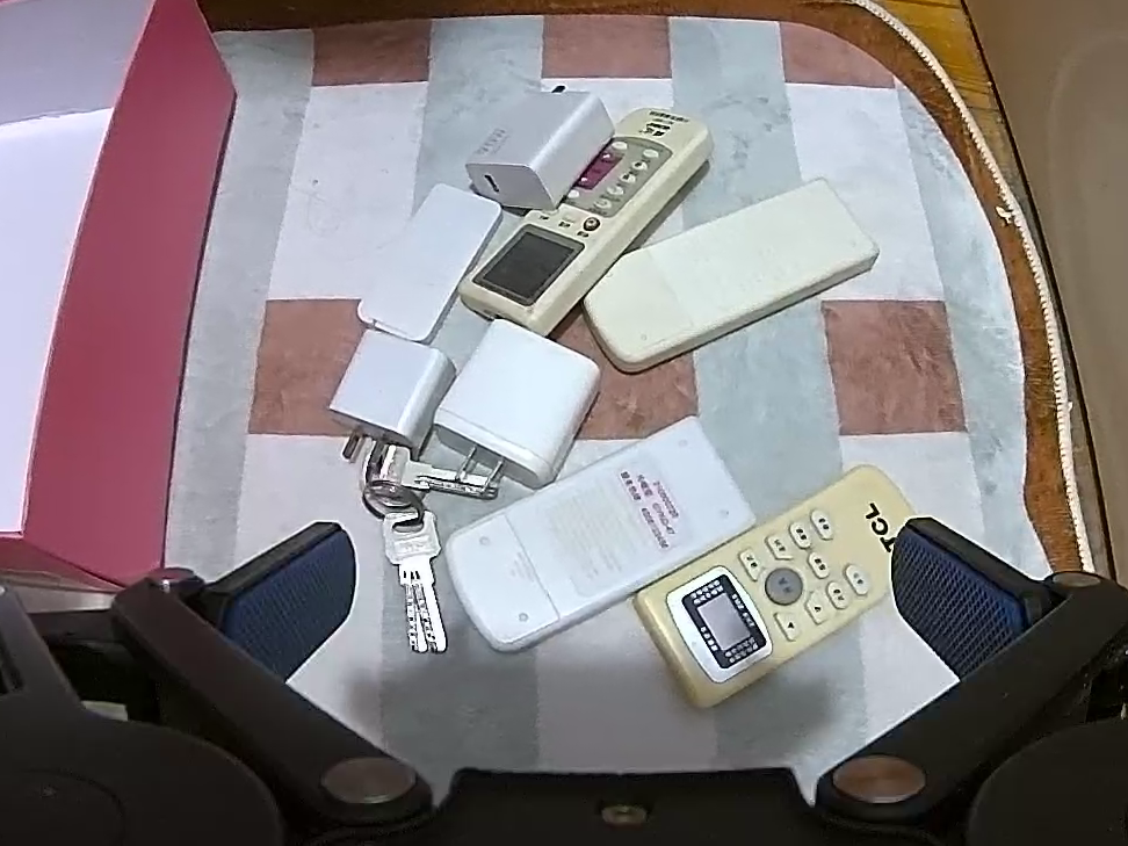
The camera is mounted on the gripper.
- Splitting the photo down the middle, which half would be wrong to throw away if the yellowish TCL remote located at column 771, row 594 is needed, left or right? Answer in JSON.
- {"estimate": "right"}
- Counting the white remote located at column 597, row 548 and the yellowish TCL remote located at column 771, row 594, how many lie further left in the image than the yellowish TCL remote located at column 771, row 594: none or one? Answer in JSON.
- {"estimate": "one"}
